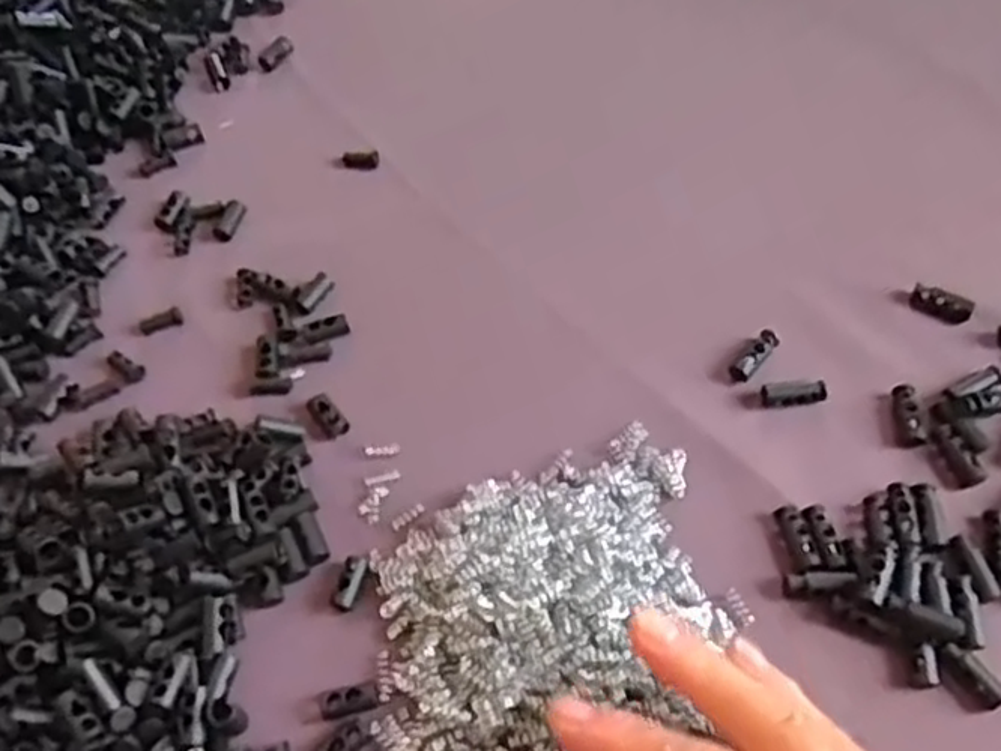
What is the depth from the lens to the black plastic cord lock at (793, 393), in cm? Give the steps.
Edges: (759, 396), (827, 391)
Real span across the view: about 2.7 cm
Span in pixels = sqrt((827 - 759)^2 + (396 - 391)^2) = 68 px
Focal length: about 980 px
Distance from the camera = focal length * real span / span in pixels = 980 * 2.7 / 68 = 38.9 cm
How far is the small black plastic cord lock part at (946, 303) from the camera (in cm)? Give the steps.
Edges: (910, 292), (971, 316)
Real span across the view: about 2.7 cm
Span in pixels = sqrt((971 - 910)^2 + (316 - 292)^2) = 66 px
Distance from the camera = focal length * real span / span in pixels = 980 * 2.7 / 66 = 40.1 cm
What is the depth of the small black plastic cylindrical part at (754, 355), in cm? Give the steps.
Edges: (773, 330), (732, 381)
Real span across the view: about 2.6 cm
Span in pixels = sqrt((773 - 732)^2 + (381 - 330)^2) = 65 px
Distance from the camera = focal length * real span / span in pixels = 980 * 2.6 / 65 = 39.2 cm
